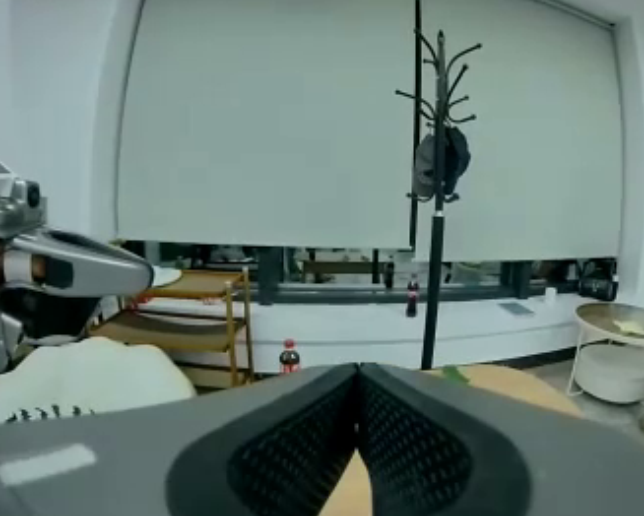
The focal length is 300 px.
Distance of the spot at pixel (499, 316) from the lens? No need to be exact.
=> Along the camera's viewing axis, the spot at pixel (499, 316) is 1.6 meters out.
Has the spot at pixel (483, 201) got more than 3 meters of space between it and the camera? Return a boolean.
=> False
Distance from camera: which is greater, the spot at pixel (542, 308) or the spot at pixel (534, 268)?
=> Between the spot at pixel (542, 308) and the spot at pixel (534, 268), the greater distance from the camera belongs to the spot at pixel (534, 268).
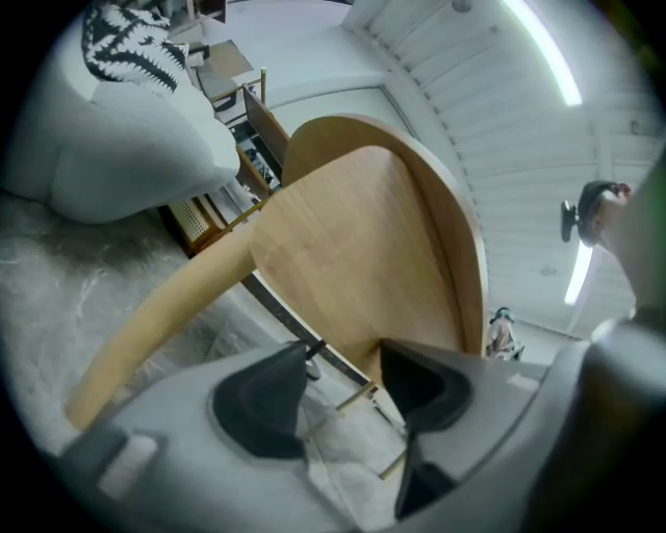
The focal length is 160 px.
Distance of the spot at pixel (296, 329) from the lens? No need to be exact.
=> Along the camera's viewing axis, the spot at pixel (296, 329) is 1.0 meters out.
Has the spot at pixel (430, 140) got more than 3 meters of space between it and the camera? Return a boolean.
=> False
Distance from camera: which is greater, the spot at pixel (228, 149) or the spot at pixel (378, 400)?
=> Between the spot at pixel (228, 149) and the spot at pixel (378, 400), the greater distance from the camera belongs to the spot at pixel (378, 400).
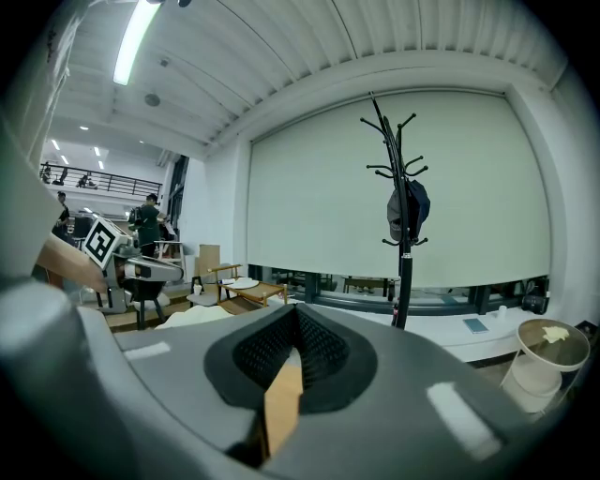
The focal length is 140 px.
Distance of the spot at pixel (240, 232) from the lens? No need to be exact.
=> Along the camera's viewing axis, the spot at pixel (240, 232) is 1.8 meters out.
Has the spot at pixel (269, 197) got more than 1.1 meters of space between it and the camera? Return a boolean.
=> True
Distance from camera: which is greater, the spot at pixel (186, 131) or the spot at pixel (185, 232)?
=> Between the spot at pixel (186, 131) and the spot at pixel (185, 232), the greater distance from the camera belongs to the spot at pixel (185, 232).
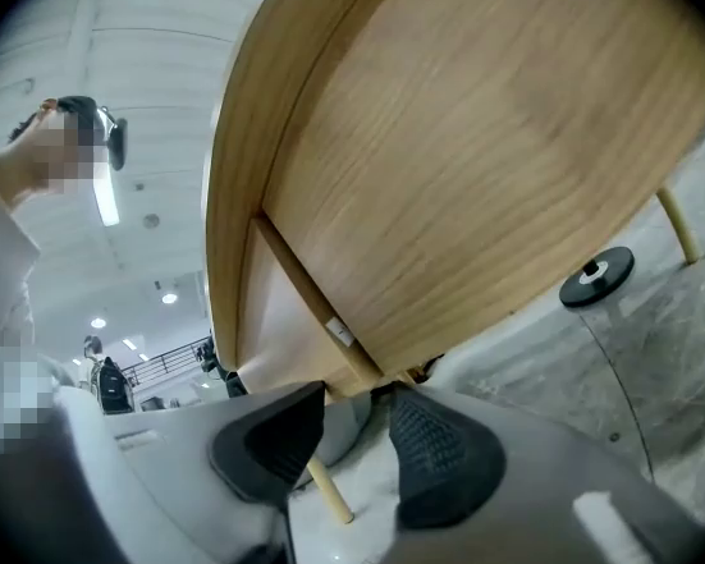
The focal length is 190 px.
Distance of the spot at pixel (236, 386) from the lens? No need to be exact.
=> Along the camera's viewing axis, the spot at pixel (236, 386) is 1.1 meters out.
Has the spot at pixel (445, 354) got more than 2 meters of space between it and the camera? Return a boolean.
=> False
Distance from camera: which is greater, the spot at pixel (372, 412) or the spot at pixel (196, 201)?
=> Between the spot at pixel (372, 412) and the spot at pixel (196, 201), the greater distance from the camera belongs to the spot at pixel (196, 201).
